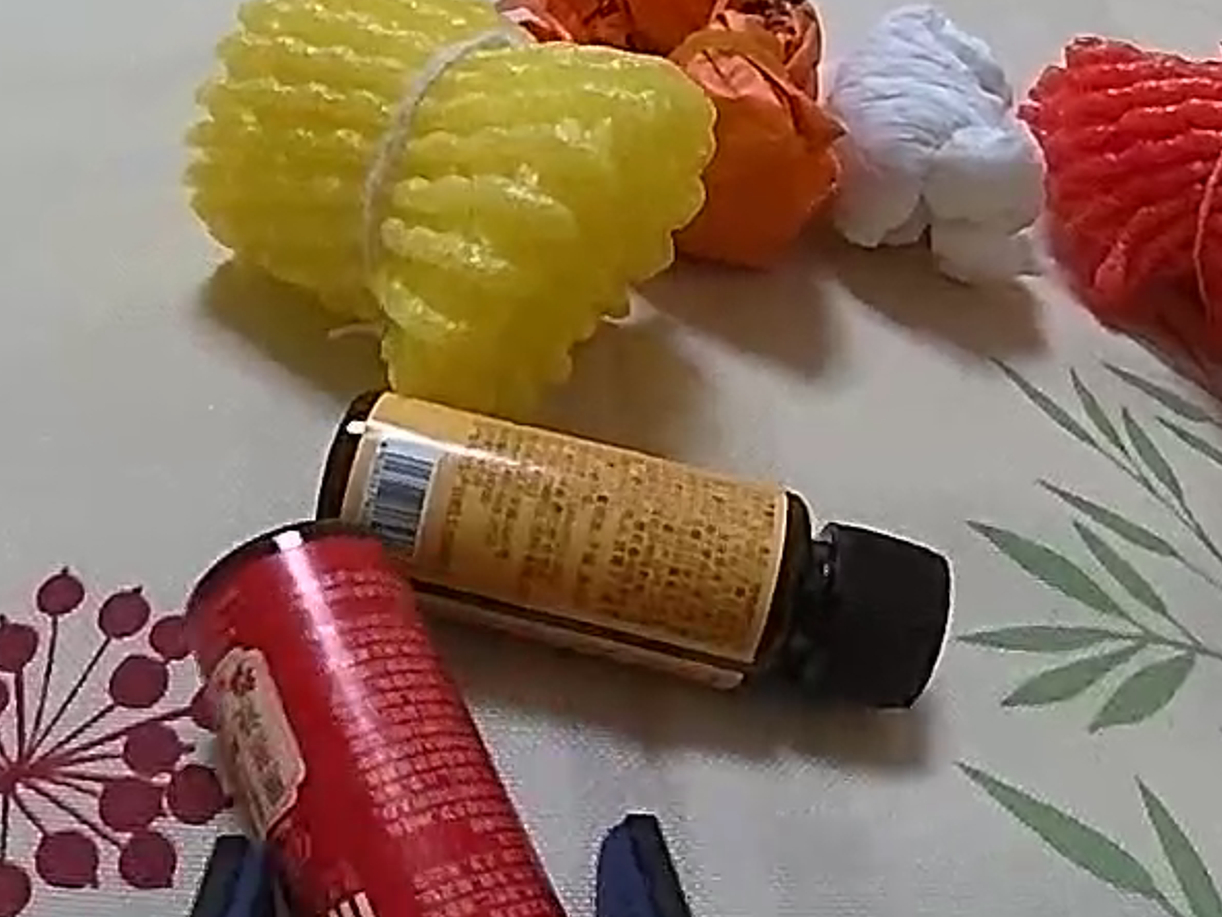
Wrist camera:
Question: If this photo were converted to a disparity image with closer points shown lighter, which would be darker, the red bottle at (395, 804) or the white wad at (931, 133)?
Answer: The white wad

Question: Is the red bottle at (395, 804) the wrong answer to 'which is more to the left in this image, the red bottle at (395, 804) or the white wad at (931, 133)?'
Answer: No

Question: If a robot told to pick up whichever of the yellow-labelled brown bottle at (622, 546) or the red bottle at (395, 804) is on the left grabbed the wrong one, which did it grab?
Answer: The yellow-labelled brown bottle

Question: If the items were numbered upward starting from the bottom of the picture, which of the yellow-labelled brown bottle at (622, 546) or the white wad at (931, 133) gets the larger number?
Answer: The white wad

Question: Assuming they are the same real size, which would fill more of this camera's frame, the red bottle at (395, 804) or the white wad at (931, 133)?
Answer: The red bottle

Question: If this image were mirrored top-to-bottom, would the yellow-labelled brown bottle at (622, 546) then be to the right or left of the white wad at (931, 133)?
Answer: Left

